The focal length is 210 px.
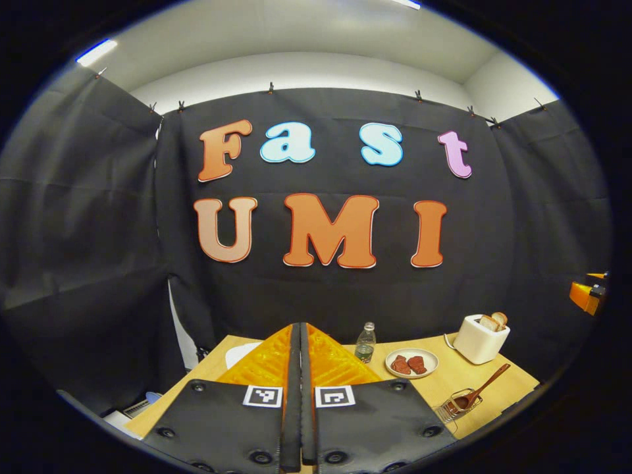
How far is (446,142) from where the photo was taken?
762 mm

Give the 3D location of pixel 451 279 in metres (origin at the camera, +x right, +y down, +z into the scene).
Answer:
(0.611, 0.209, 0.779)

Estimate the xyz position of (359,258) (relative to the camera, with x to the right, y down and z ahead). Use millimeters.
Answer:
(167, 93, 795)

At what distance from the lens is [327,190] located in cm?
79.3

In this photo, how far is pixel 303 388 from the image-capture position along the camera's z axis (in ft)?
0.228

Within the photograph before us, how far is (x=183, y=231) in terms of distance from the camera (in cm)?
88.1

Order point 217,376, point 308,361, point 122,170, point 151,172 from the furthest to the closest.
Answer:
point 151,172 > point 122,170 > point 217,376 > point 308,361

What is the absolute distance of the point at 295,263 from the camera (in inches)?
31.88

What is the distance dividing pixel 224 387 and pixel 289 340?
0.066 metres

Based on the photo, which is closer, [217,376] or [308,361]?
[308,361]

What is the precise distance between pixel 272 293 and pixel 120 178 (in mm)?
906

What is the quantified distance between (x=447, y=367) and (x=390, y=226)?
25.81 inches

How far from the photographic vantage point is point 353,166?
78.6 centimetres

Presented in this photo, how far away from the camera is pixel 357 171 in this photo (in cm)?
78.6

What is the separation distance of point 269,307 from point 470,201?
1056 millimetres

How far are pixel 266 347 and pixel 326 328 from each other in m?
0.805

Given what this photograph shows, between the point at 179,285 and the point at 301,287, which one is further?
the point at 179,285

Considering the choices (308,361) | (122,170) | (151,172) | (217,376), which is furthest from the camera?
(151,172)

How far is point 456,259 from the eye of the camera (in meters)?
0.776

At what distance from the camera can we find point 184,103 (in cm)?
81.1

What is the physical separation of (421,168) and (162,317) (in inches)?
57.13

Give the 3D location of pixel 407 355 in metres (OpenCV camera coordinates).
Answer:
(0.358, 0.500, 0.617)

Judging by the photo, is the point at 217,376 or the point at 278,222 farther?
the point at 278,222
